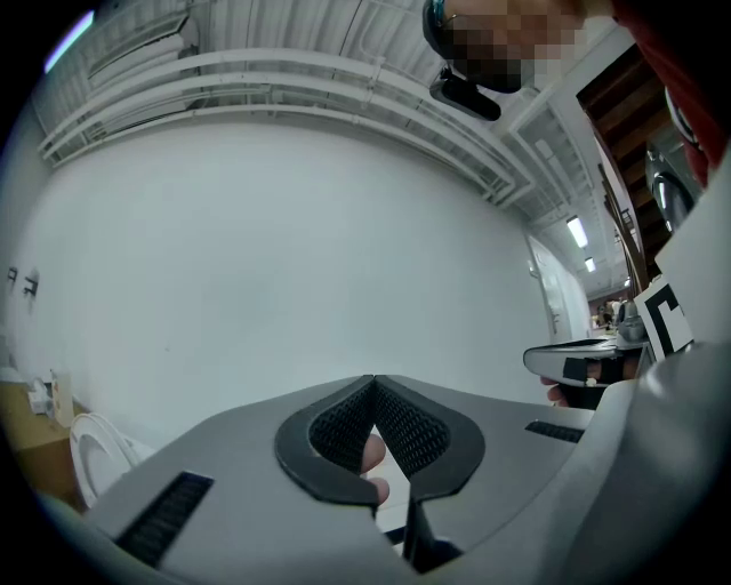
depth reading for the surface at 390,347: 24.9 in
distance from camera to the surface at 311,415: 2.4 in
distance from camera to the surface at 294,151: 30.5 in
